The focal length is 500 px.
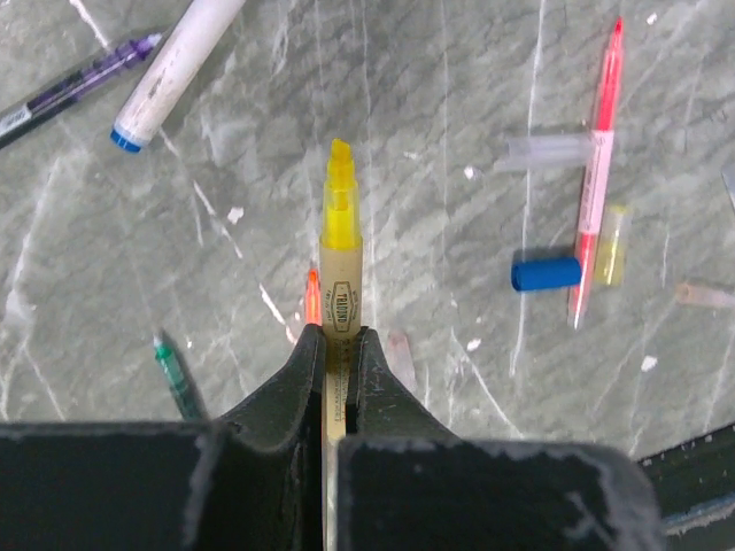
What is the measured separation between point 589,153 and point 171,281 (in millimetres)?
207

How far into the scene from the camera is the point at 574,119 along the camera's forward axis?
8.89 inches

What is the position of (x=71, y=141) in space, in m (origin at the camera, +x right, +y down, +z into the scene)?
(-0.129, -0.058, 0.215)

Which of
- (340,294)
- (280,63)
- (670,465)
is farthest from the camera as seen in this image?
(670,465)

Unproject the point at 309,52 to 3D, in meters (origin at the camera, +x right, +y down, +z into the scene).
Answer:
(-0.024, -0.093, 0.207)

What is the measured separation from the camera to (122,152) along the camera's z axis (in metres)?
0.218

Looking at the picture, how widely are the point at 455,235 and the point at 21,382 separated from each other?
24.1 centimetres

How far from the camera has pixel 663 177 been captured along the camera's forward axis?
240mm

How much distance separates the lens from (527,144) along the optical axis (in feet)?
0.729

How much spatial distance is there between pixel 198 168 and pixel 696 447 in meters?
0.340

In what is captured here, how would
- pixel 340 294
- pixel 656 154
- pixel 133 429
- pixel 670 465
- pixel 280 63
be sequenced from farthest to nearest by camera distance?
pixel 670 465 > pixel 656 154 > pixel 280 63 > pixel 340 294 > pixel 133 429

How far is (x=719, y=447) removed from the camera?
1.032 ft

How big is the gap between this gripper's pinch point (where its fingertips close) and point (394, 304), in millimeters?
111

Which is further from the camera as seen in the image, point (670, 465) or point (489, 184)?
point (670, 465)

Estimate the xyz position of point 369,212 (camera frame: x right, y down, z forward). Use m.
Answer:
(0.001, -0.030, 0.237)

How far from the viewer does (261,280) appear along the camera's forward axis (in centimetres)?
24.8

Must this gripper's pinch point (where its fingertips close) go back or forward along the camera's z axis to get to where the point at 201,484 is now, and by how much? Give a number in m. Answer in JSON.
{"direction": "back", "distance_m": 0.117}

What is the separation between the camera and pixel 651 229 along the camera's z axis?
0.823ft

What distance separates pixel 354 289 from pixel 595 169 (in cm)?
16.0

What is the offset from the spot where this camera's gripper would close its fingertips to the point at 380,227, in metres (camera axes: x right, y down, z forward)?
(0.012, -0.041, 0.091)

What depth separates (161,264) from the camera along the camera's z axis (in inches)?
9.47

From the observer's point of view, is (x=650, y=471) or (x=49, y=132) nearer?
(x=49, y=132)

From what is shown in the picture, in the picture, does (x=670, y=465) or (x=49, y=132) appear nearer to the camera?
(x=49, y=132)

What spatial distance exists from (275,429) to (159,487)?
0.145 feet

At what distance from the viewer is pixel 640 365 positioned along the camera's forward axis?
28.5 centimetres

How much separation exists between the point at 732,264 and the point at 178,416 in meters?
0.313

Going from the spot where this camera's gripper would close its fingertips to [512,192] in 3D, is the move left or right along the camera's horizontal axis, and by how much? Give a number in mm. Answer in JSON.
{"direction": "right", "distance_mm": 76}
